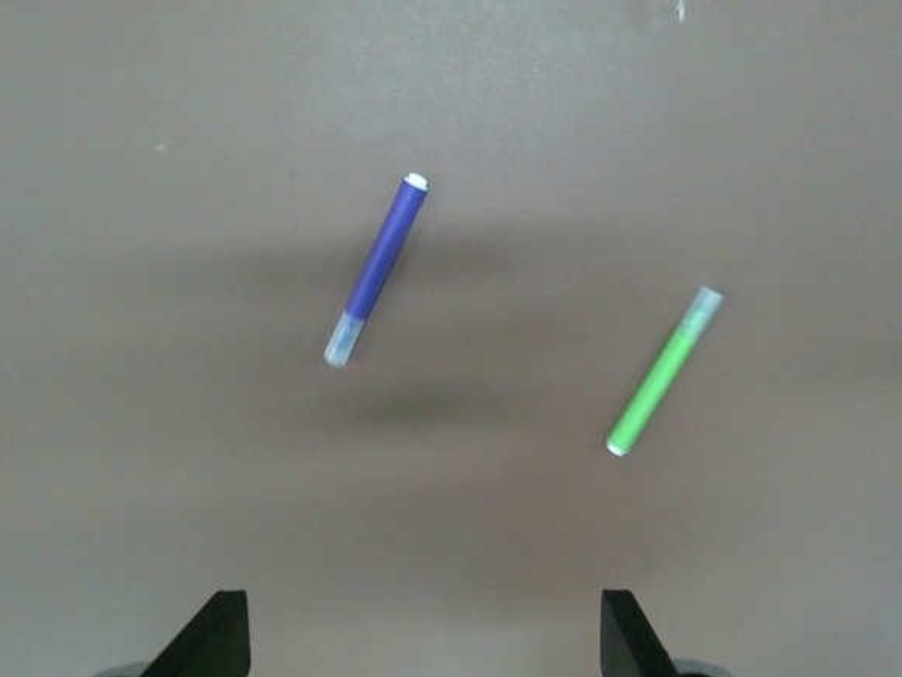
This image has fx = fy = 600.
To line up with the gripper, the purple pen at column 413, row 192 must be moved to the right in this image.
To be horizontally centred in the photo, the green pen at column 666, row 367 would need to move left.
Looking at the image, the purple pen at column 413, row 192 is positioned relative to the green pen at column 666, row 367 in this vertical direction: up.
